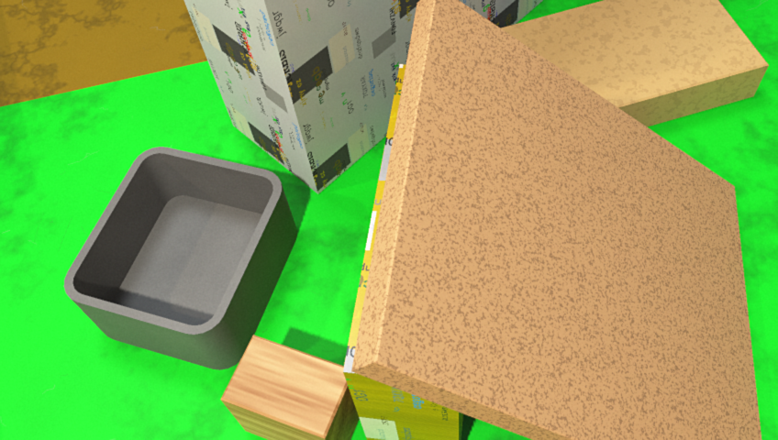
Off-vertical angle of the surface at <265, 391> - 90 degrees
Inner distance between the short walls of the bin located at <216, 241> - 2.7 inches
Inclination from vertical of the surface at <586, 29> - 90 degrees
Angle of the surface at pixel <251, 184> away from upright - 0 degrees
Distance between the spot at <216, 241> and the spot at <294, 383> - 3.8 inches
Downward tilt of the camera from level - 58 degrees
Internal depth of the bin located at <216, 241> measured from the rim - 1.2 inches
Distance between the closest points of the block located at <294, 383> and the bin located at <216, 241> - 0.6 inches
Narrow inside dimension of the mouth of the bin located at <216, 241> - 2.3 inches
